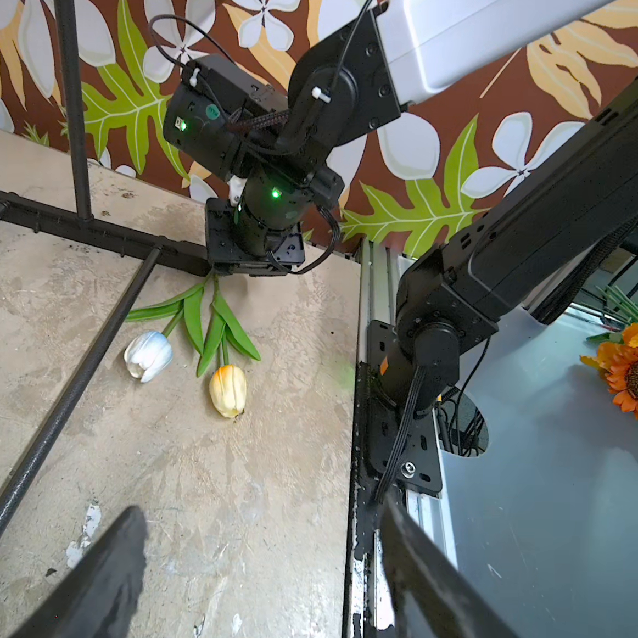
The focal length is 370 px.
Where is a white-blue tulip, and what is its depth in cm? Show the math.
Location: (149, 353)
Endpoints: (129, 371), (166, 339)
Size in pixels = sqrt((166 - 129)^2 + (371 - 339)^2) = 49 px
Real size: about 4.2 cm
Distance from the camera = focal length * real size / size in pixels = 370 * 4.2 / 49 = 31.7 cm
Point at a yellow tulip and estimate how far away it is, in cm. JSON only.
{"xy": [229, 378], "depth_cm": 33.5}
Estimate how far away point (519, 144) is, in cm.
49.9
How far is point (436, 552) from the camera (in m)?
0.076
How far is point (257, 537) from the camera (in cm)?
27.9
